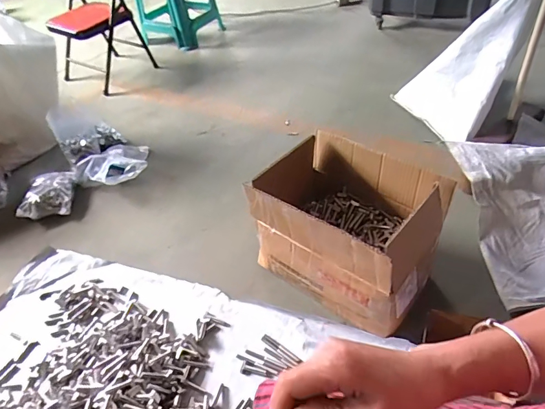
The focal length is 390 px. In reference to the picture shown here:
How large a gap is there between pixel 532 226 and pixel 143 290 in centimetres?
95.7

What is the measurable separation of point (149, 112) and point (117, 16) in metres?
0.45

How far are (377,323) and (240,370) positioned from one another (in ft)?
0.95

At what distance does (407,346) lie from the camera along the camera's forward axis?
76.5 cm

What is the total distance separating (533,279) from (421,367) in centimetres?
74.0

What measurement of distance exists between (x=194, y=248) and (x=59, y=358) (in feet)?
1.23

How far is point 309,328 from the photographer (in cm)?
82.7

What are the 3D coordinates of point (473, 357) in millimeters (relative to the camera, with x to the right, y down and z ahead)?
(147, 112, 278)

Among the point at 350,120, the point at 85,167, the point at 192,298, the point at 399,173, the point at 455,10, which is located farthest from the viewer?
the point at 455,10

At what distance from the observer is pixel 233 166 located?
1.39m

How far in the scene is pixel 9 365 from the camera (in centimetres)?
86.3

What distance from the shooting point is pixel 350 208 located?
2.989ft

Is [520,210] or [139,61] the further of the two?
[139,61]

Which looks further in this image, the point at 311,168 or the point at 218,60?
the point at 218,60

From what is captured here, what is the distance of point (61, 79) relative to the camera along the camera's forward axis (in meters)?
1.95

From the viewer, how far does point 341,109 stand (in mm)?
1511

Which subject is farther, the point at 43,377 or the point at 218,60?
the point at 218,60

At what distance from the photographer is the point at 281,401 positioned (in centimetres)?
25.1

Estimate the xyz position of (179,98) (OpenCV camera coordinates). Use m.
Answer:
(-0.399, -0.456, 1.705)

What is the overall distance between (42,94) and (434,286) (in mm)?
1355

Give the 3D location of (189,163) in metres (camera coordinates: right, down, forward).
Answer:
(-0.286, -0.142, 1.364)

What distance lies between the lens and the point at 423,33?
74.00 inches

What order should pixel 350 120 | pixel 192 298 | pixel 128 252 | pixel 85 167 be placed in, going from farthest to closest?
pixel 350 120
pixel 85 167
pixel 128 252
pixel 192 298
